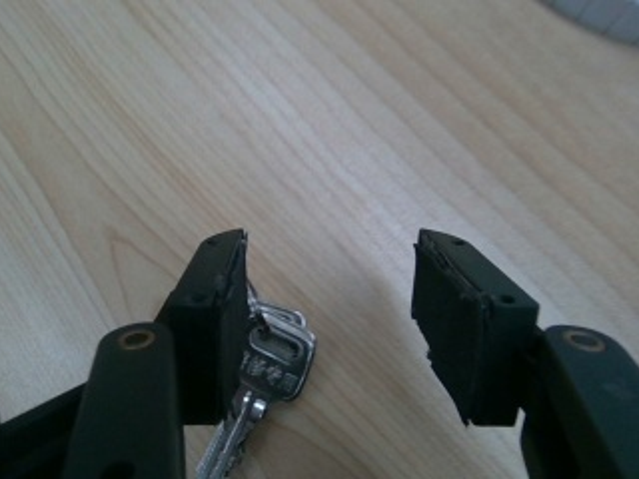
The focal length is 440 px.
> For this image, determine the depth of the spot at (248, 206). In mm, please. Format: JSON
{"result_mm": 146}
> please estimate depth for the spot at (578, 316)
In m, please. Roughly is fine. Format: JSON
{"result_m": 0.14}
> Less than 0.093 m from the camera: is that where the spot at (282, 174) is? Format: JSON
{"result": false}
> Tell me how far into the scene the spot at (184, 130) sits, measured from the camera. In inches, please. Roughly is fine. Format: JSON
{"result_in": 6}
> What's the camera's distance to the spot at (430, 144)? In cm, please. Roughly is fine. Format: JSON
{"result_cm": 15}
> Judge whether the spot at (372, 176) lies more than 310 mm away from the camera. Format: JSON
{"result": false}
